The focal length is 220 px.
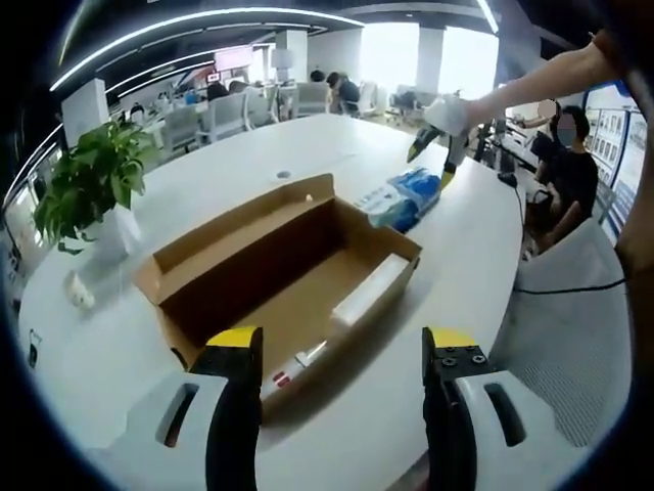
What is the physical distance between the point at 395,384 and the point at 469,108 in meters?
0.45

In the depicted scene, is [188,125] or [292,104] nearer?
[188,125]

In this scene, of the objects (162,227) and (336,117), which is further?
(336,117)

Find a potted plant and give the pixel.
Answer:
(87,179)

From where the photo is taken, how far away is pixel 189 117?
6.782 feet

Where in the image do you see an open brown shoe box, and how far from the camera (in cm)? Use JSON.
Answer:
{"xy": [286, 266], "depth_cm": 30.9}

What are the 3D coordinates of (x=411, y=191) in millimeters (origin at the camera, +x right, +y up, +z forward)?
(151, 93, 412)

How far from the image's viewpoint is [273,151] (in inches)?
27.36

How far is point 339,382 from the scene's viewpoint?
0.703 ft

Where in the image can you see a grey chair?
(572, 307)

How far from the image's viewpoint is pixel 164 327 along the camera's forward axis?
0.16 meters

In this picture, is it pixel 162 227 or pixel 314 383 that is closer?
pixel 314 383

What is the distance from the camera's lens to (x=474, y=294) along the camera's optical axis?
0.984 ft

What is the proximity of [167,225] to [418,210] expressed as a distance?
1.883ft

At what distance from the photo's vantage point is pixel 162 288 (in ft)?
0.70

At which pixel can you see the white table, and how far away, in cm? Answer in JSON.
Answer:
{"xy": [184, 174], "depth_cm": 60.7}

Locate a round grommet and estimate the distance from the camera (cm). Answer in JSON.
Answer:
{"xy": [283, 174], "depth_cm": 56.6}

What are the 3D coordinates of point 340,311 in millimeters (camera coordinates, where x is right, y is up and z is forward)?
(5, -76, 217)

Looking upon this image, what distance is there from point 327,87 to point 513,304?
10.450ft

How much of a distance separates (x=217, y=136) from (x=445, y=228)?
7.136ft

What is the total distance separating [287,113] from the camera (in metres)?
3.27

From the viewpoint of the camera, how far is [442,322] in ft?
0.88
